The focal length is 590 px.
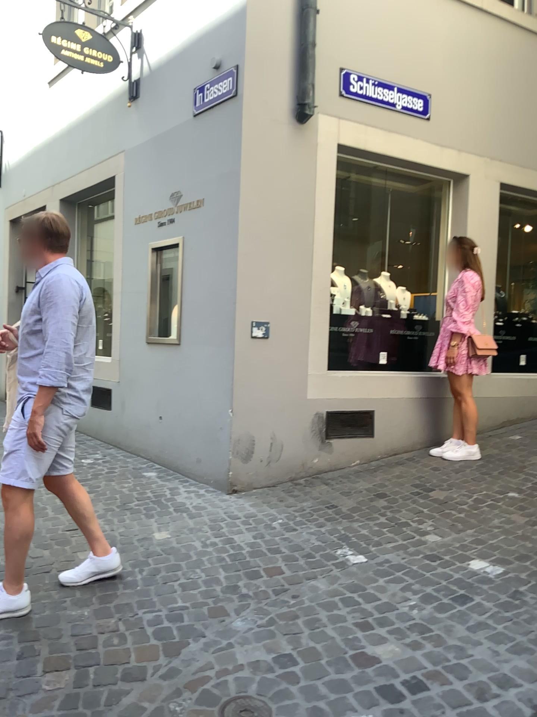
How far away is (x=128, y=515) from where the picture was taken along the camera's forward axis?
12.1 ft

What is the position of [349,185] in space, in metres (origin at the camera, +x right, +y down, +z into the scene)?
(0.67, -1.43, 4.95)

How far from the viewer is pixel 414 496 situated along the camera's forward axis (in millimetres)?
3965

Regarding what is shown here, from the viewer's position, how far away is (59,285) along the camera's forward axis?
2.43 m

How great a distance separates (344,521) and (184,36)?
3.90 m

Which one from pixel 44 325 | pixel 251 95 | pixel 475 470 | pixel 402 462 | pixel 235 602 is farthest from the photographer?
pixel 402 462

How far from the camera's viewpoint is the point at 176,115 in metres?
4.86

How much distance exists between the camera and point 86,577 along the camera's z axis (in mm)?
2770

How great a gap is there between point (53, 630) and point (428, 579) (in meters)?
1.67

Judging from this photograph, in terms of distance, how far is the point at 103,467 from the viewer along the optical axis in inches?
187

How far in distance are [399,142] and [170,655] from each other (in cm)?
401

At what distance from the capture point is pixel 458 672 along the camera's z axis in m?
2.10

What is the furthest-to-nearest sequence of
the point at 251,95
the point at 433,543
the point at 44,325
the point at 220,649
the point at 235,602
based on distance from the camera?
the point at 251,95, the point at 433,543, the point at 235,602, the point at 44,325, the point at 220,649

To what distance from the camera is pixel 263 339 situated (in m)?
4.22

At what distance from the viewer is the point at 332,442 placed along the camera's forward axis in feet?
14.9

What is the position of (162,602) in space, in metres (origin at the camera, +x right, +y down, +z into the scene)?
(-0.48, 1.09, 2.64)

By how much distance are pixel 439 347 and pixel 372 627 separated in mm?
2664

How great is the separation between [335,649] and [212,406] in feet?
7.46

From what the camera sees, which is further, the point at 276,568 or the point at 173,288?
the point at 173,288

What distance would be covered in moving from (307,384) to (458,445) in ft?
4.40

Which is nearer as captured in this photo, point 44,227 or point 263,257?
point 44,227

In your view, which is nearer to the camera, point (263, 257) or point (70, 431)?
point (70, 431)

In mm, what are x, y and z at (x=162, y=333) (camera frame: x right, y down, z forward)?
(-903, -194, 4996)
